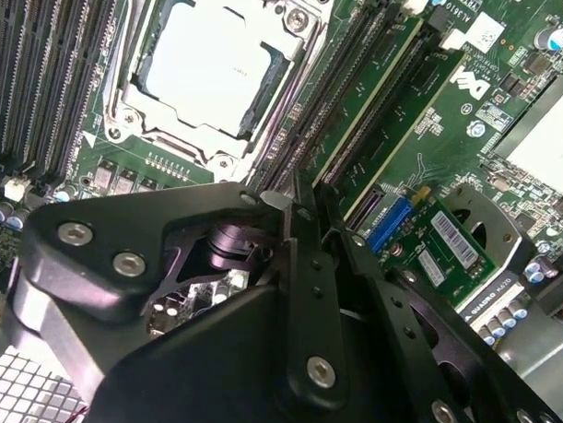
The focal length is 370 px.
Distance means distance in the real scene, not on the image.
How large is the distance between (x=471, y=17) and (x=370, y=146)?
0.066 metres

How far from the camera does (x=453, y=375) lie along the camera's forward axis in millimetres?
99

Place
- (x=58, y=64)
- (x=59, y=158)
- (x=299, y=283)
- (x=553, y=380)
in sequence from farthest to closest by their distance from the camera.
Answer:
(x=553, y=380) > (x=59, y=158) > (x=58, y=64) > (x=299, y=283)

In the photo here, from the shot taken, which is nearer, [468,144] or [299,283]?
[299,283]

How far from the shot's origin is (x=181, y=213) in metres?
0.095

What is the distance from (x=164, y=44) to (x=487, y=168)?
0.528ft

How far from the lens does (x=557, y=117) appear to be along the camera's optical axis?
160mm

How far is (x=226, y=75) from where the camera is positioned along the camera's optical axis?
15.1 centimetres

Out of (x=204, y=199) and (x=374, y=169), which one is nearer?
(x=204, y=199)

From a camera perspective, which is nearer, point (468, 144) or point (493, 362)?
point (493, 362)

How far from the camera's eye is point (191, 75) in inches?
5.93

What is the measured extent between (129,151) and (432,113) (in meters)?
0.144

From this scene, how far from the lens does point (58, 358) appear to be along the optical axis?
0.232 ft

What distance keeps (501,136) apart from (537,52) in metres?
0.038

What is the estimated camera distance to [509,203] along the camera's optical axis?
0.193 meters

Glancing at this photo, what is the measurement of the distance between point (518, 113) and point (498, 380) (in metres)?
0.131

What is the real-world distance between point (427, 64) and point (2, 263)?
0.242 m

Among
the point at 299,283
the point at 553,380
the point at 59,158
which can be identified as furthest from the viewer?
the point at 553,380

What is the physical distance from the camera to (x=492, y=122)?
0.171 meters

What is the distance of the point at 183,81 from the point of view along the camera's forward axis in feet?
0.499

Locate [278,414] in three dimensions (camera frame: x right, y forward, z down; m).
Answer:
(0.000, 0.061, 0.034)

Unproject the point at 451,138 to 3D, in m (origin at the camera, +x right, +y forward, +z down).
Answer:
(0.082, 0.174, -0.035)

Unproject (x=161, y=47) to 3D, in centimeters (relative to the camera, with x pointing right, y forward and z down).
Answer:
(-4.8, 14.5, -6.6)
